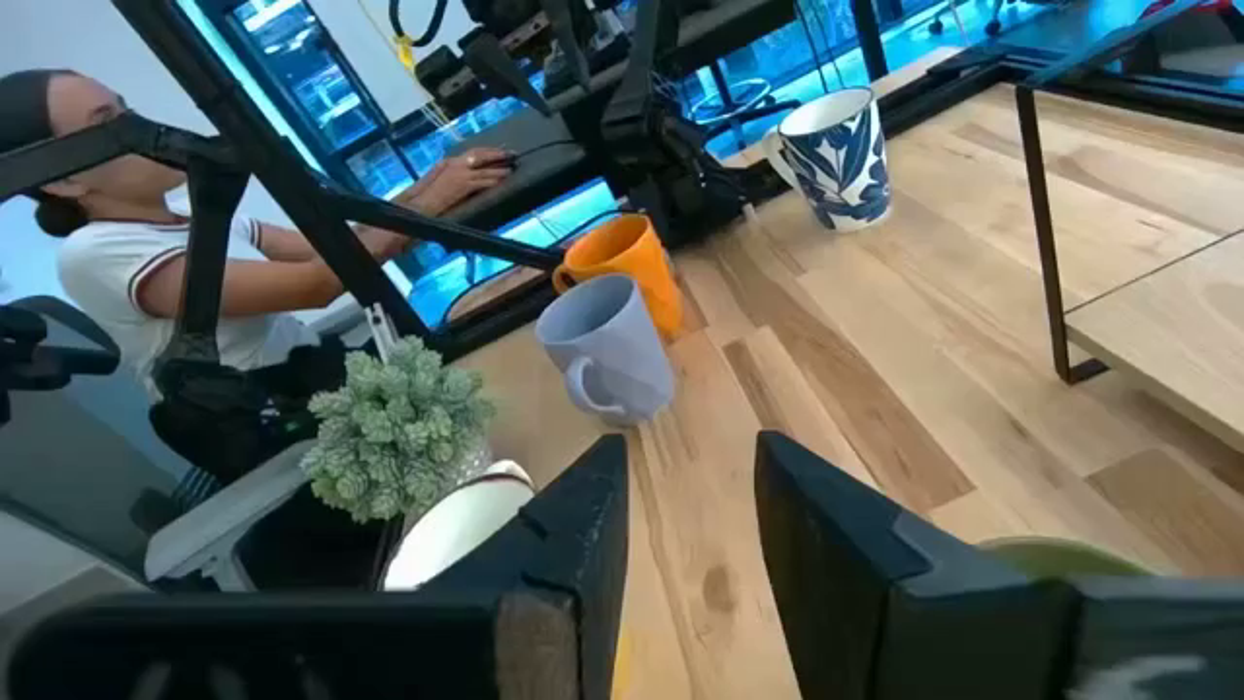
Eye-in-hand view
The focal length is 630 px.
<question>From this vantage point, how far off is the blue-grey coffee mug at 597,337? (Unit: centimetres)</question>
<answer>Roughly 45.5 cm.</answer>
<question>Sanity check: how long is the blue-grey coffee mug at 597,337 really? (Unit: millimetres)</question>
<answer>Roughly 120 mm.</answer>
